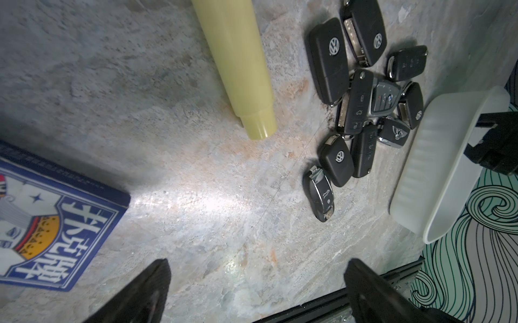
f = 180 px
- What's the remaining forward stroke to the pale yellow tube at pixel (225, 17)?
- The pale yellow tube at pixel (225, 17): 57 mm.
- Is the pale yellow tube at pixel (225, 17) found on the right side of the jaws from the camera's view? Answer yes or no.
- No
